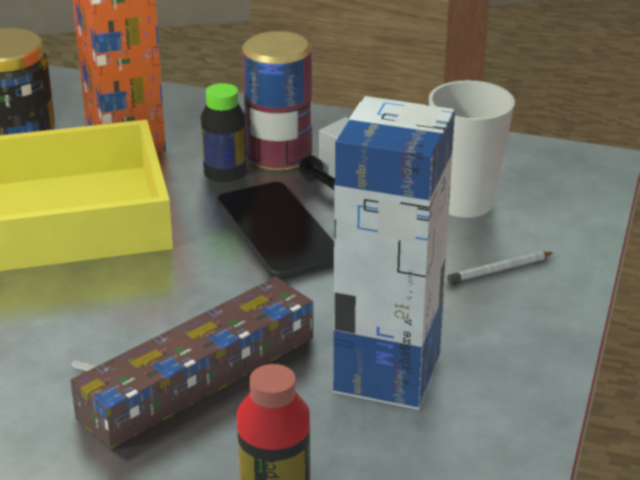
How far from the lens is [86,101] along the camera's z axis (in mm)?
1379

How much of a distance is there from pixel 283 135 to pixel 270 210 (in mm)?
90

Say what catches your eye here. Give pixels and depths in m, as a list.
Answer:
- pencil (497,266): 1.171 m
- cup (475,142): 1.197 m

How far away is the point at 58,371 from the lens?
105.9 centimetres

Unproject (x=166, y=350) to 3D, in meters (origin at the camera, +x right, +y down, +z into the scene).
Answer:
(-0.116, 0.083, 1.018)

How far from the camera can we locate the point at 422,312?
971 millimetres

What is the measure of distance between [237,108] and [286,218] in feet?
0.403

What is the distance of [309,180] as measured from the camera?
51.26 inches

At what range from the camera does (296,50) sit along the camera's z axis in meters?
1.268

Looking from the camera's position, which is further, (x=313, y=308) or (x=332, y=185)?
(x=332, y=185)

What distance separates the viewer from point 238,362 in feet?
3.416

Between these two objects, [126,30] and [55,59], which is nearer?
[126,30]

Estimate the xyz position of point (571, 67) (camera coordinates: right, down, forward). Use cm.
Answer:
(68.1, -46.7, 365.9)

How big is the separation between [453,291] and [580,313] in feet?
0.354

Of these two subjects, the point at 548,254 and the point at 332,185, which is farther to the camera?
the point at 332,185

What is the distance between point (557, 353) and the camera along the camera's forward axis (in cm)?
107.9

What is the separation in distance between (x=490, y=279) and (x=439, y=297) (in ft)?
0.494

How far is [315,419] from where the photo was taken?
3.319 feet
